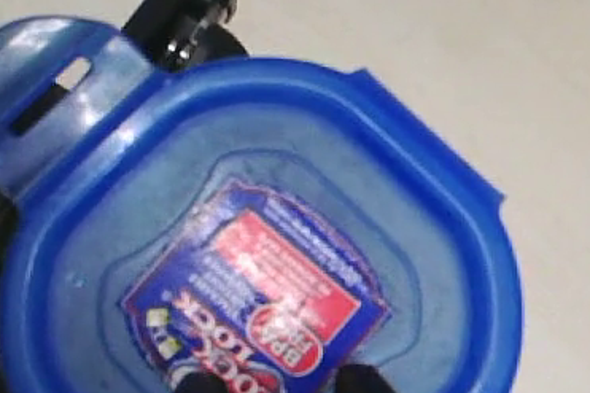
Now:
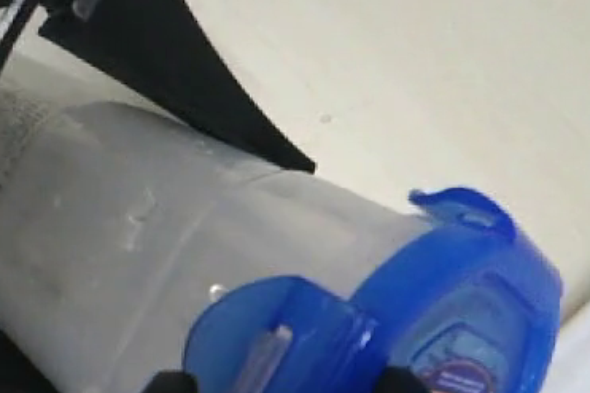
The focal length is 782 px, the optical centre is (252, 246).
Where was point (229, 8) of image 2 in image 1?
hidden
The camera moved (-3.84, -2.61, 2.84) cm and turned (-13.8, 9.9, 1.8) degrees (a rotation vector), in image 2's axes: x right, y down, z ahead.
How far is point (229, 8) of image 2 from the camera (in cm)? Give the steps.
Same point in image 1: hidden, so can't triangulate
Estimated depth: about 27.9 cm
